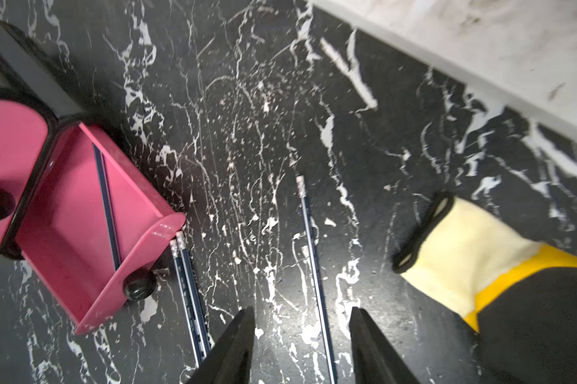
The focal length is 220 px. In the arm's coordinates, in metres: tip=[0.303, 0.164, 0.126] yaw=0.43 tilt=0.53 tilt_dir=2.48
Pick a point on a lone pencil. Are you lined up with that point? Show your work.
Lone pencil: pixel (314, 268)
Where the gripper would land: (336, 252)
Offset right in the picture ≈ -0.020 m
Offset up in the picture ≈ -0.014 m
Picture right, in the arm's axes = (cos(yaw), sin(yaw)) = (cos(0.43), sin(0.43)) = (0.909, 0.417)
Picture up, in the arm's axes = (-sin(yaw), cos(yaw)) = (-0.417, 0.909)
Move = offset right × picture right + offset up × picture up = -0.020 × (0.909, 0.417) + (-0.014) × (-0.417, 0.909) = (-0.012, -0.021) m
Goal = tip + move = (0.303, 0.164) + (-0.012, -0.021) = (0.291, 0.143) m
Length of the move = √((-0.012)² + (-0.021)²) = 0.024 m
Lined up (within 0.02 m)? 0.024 ≥ 0.02, so no
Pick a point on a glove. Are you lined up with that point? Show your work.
Glove: pixel (472, 255)
Where the gripper would land: (336, 252)
Offset right in the picture ≈ 0.107 m
Offset up in the picture ≈ 0.008 m
Picture right, in the arm's axes = (cos(yaw), sin(yaw)) = (cos(0.43), sin(0.43)) = (0.909, 0.417)
Picture up, in the arm's axes = (-sin(yaw), cos(yaw)) = (-0.417, 0.909)
Move = offset right × picture right + offset up × picture up = 0.107 × (0.909, 0.417) + 0.008 × (-0.417, 0.909) = (0.094, 0.052) m
Goal = tip + move = (0.303, 0.164) + (0.094, 0.052) = (0.397, 0.216) m
Length of the move = √(0.094² + 0.052²) = 0.107 m
Lined up (within 0.02 m)? 0.107 ≥ 0.02, so no
